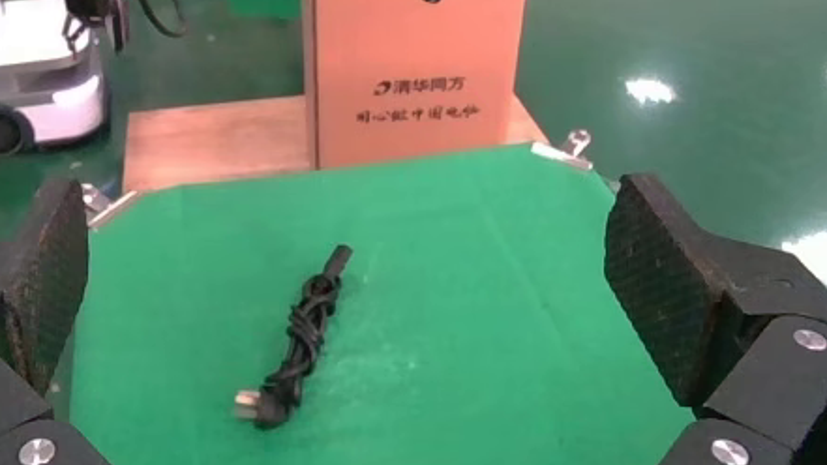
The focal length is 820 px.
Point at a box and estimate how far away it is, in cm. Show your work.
Location: (407, 59)
Edges: (304, 10), (523, 3)
Span in the image = sqrt((523 - 304)**2 + (10 - 3)**2) = 219 px
Physical span ~ 40.4 cm
Depth = focal length * physical span / span in the image = 820 * 40.4 / 219 = 151.3 cm
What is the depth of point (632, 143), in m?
1.898
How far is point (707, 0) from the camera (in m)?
2.480
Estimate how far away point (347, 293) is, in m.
0.804
